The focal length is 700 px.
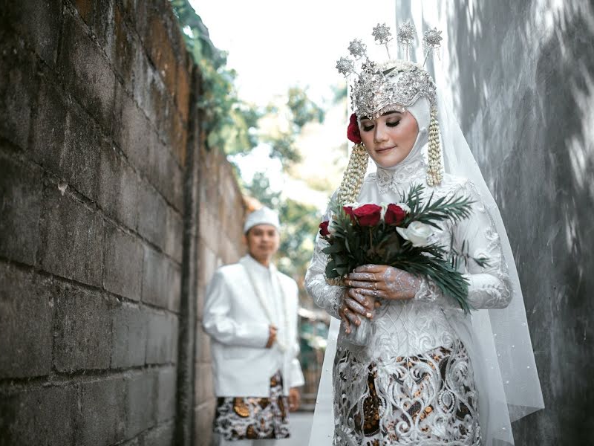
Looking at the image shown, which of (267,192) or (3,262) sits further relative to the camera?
(267,192)

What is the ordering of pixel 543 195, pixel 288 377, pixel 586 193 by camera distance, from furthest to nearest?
1. pixel 288 377
2. pixel 543 195
3. pixel 586 193

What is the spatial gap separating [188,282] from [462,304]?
12.2 ft

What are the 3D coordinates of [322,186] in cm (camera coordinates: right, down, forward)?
(61, -86, 1665)

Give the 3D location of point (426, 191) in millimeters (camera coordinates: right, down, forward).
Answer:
(515, -125, 2763)

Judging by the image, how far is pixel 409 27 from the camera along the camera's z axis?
309cm

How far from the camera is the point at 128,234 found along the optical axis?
3.76 m

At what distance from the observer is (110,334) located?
338 cm

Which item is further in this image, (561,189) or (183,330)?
(183,330)

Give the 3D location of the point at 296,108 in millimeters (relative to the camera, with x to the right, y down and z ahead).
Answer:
(-5, -1585, 9688)

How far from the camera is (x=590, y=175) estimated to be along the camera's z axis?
100 inches

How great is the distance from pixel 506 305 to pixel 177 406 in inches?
143

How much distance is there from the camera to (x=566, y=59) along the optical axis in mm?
2778

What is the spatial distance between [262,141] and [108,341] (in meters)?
6.35

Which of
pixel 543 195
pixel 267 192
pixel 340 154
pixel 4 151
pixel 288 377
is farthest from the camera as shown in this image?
pixel 340 154

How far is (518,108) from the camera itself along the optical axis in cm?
340

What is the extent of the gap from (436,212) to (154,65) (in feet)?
8.31

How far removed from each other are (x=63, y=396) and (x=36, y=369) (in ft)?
1.11

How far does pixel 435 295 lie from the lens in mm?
2476

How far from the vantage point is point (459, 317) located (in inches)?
106

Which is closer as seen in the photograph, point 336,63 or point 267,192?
point 336,63

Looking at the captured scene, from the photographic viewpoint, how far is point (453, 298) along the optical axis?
249 cm

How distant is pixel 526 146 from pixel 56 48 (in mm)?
2121
